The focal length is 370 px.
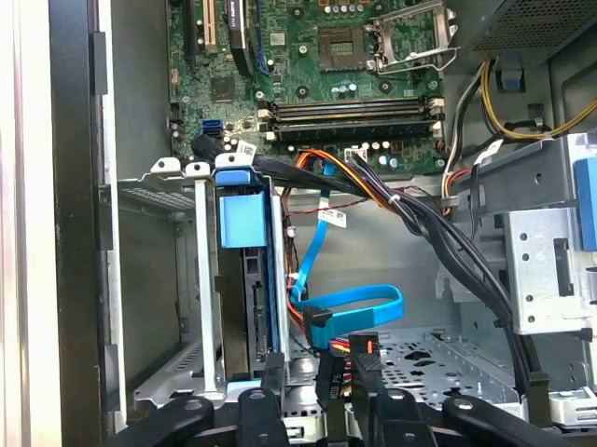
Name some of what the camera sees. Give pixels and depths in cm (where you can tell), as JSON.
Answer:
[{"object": "disk", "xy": [250, 280], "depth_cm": 18.9}, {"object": "blue data cable", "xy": [360, 307]}]

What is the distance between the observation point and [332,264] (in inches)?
13.48

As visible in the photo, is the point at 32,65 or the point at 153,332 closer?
the point at 153,332

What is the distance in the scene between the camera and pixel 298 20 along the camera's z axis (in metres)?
0.337

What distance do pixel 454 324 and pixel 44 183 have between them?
405 mm

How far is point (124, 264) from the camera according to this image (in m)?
0.230

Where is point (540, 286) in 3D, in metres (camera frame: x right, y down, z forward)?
(0.119, 0.028, 0.179)

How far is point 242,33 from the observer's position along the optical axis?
26.5 cm

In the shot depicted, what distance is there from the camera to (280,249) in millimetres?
196

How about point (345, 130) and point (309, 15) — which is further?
point (309, 15)

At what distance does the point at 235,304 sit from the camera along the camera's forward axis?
0.619ft

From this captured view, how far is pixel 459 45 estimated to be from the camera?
0.306m

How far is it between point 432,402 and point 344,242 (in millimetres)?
168

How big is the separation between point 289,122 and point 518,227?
0.208 meters

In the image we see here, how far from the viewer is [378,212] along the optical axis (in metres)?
0.346

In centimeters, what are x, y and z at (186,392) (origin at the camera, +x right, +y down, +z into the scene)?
(-5.9, 8.7, 19.4)

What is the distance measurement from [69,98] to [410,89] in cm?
27.2

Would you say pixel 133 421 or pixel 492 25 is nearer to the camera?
pixel 133 421
